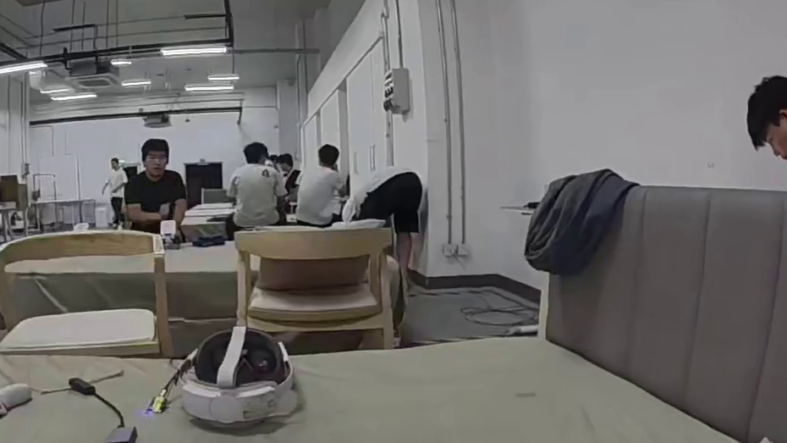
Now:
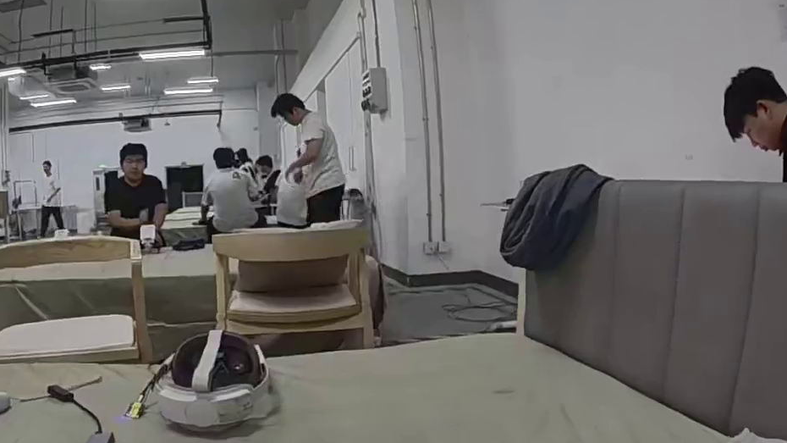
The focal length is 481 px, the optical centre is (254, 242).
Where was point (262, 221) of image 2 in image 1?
[283, 219]
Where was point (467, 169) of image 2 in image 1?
[488, 172]
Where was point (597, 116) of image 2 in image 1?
[619, 121]
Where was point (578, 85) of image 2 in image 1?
[601, 89]
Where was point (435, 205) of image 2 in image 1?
[455, 207]
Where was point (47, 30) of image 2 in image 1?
[69, 25]
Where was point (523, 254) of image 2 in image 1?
[548, 258]
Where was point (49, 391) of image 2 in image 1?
[70, 384]
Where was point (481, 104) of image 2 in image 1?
[503, 107]
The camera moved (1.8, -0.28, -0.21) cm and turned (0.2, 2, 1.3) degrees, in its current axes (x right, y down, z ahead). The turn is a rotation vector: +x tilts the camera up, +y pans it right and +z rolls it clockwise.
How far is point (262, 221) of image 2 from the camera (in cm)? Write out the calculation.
In image 1: (283, 219)
Lens distortion: small
With the camera's turn undone = (283, 219) rotated by (-0.2, -2, -1.3) degrees = (266, 220)
Parallax in x = 266 - 262 = 4 px, too small to triangulate
Depth ≈ 511.0 cm
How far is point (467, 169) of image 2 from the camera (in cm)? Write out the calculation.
In image 1: (488, 172)
Lens distortion: too large to triangulate
Depth ≈ 368.8 cm
